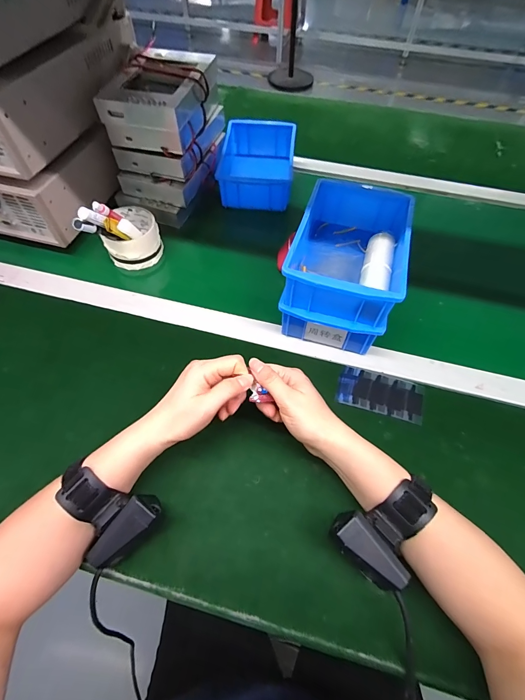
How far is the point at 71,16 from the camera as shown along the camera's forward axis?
474 millimetres

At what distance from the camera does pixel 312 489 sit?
0.35 metres

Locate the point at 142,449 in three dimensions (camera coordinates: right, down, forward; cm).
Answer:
(-11.3, 9.4, 30.7)

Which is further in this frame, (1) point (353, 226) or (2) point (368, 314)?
(1) point (353, 226)

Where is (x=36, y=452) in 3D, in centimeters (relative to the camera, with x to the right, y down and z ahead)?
(-25.1, 11.6, 36.4)

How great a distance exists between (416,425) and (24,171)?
609mm

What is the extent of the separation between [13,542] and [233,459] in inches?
8.15

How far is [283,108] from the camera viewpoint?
0.86 m

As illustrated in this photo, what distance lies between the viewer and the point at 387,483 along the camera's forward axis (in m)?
0.29

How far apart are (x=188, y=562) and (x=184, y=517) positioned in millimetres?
41

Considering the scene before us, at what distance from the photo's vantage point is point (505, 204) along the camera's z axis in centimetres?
66.1

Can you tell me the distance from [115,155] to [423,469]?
65.3 centimetres

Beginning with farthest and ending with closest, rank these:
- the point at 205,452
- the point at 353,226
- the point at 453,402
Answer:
1. the point at 353,226
2. the point at 453,402
3. the point at 205,452

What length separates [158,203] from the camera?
1.918 ft

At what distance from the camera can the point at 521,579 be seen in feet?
0.84

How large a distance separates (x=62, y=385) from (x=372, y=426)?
40.1 centimetres

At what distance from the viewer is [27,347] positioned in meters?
0.46

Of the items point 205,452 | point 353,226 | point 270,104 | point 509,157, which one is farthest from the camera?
point 270,104

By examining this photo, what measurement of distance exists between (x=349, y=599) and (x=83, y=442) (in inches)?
12.89

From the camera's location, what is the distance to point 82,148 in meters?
0.53

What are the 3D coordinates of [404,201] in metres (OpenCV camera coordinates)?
(0.193, -0.200, 0.455)

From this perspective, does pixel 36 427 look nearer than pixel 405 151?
Yes

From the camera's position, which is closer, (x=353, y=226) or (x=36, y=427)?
(x=36, y=427)
